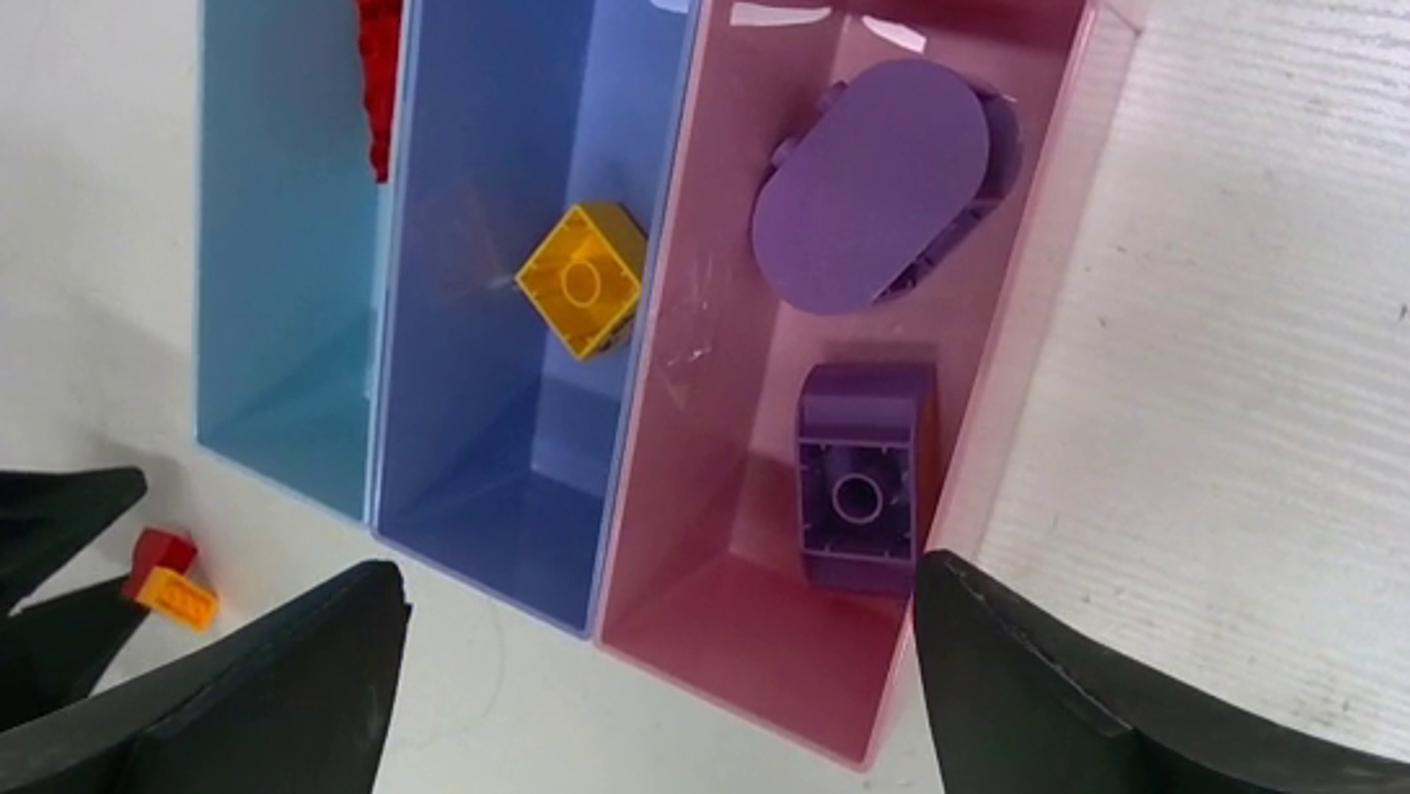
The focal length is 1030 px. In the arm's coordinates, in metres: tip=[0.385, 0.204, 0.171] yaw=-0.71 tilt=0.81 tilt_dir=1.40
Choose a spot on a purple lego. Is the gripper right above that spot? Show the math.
Purple lego: pixel (862, 412)
Where the gripper would land: (902, 434)
Offset right in the picture ~ -0.010 m
Offset up in the picture ~ 0.004 m
Picture right, in the arm's axes = (cos(yaw), sin(yaw)) = (cos(-0.71), sin(-0.71)) = (0.758, -0.652)
Picture up, in the arm's axes = (-sin(yaw), cos(yaw)) = (0.652, 0.758)
Move = offset right * picture right + offset up * picture up = -0.010 * (0.758, -0.652) + 0.004 * (0.652, 0.758) = (-0.005, 0.010) m
Target = tip + move = (0.385, 0.204) + (-0.005, 0.010) = (0.380, 0.214) m
Length of the move = sqrt((-0.005)**2 + 0.010**2) = 0.011 m
Lined up (within 0.02 m)? 0.011 < 0.02, so yes
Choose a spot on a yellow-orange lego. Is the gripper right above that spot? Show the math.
Yellow-orange lego: pixel (580, 280)
Where the gripper would land: (902, 434)
Offset right in the picture ~ -0.092 m
Offset up in the picture ~ 0.037 m
Picture right, in the arm's axes = (cos(yaw), sin(yaw)) = (cos(-0.71), sin(-0.71)) = (0.758, -0.652)
Picture up, in the arm's axes = (-sin(yaw), cos(yaw)) = (0.652, 0.758)
Move = offset right * picture right + offset up * picture up = -0.092 * (0.758, -0.652) + 0.037 * (0.652, 0.758) = (-0.046, 0.088) m
Target = tip + move = (0.385, 0.204) + (-0.046, 0.088) = (0.339, 0.292) m
Length of the move = sqrt((-0.046)**2 + 0.088**2) = 0.099 m
Lined up (within 0.02 m)? 0.099 >= 0.02, so no
